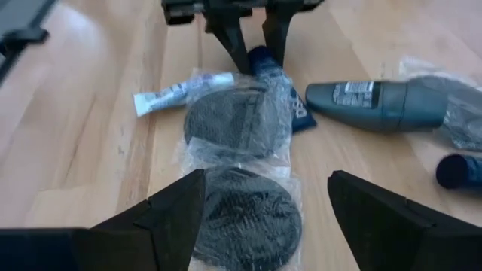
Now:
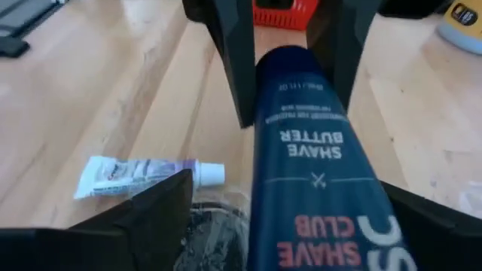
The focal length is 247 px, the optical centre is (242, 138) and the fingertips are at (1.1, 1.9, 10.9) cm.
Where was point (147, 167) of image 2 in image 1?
[180, 85]
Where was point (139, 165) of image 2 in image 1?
[173, 87]
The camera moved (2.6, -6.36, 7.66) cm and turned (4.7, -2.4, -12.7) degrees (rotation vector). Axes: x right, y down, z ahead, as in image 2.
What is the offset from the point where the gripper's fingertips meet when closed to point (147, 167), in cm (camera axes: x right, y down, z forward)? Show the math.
In image 1: (180, 85)
Lens distortion: small
With the camera's turn undone = (180, 85) rotated by (-4.7, 2.4, 12.7) degrees = (202, 95)
Shift in y = 95 - 167 = -72 px
Pixels from centre = 95 - 138 = -43 px
Depth = (focal length × move down - pixels from centre × move ahead) / shift = (247 × (-6.36) - (-43) × 7.66) / (-72) = (-1570.92 - (-329.38)) / (-72) = -1241.54 / (-72) = 17.2 cm
Right of the camera = (x - centre x) × depth / focal length = (147 - 242) × 17.2 / 247 = -6.6 cm
Down from the camera = (y - centre y) × depth / focal length = (167 - 138) × 17.2 / 247 = 2.0 cm
Offset = (right, down, depth) - fingertips = (-6.6, 2.0, 17.2) - (1.1, 1.9, 10.9) = (-7.7, 0.1, 6.3) cm
Would closing now pinch that exact spot? no
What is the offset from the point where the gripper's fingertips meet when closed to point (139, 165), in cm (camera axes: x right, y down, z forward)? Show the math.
In image 1: (173, 87)
Lens distortion: small
With the camera's turn undone = (173, 87) rotated by (-4.7, 2.4, 12.7) degrees = (195, 96)
Shift in y = 96 - 165 = -69 px
Pixels from centre = 96 - 138 = -42 px
Depth = (focal length × move down - pixels from centre × move ahead) / shift = (247 × (-6.36) - (-42) × 7.66) / (-69) = (-1570.92 - (-321.72)) / (-69) = -1249.2 / (-69) = 18.1 cm
Right of the camera = (x - centre x) × depth / focal length = (139 - 242) × 18.1 / 247 = -7.5 cm
Down from the camera = (y - centre y) × depth / focal length = (165 - 138) × 18.1 / 247 = 2.0 cm
Offset = (right, down, depth) - fingertips = (-7.5, 2.0, 18.1) - (1.1, 1.9, 10.9) = (-8.6, 0.1, 7.2) cm
Would closing now pinch that exact spot? no
